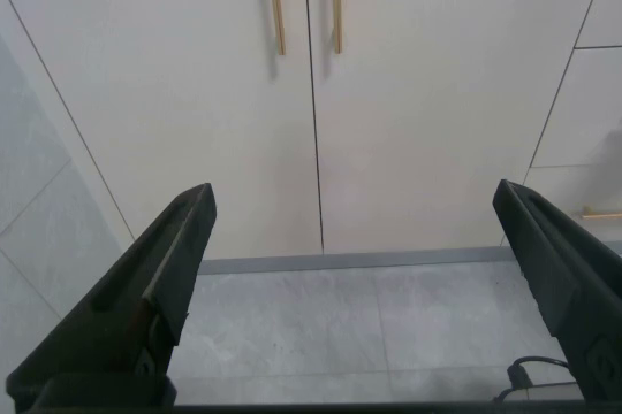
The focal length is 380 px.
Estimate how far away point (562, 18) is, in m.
0.56
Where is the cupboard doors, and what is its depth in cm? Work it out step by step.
Pixel: (424, 127)
Edge pixels: (317, 126), (541, 126)
Span in the image = 541 − 317 = 224 px
Real span ≈ 41.0 cm
Distance = focal length × real span ÷ span in the image = 380 × 41.0 ÷ 224 = 69.6 cm
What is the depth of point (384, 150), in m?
0.71
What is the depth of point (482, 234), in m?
0.87
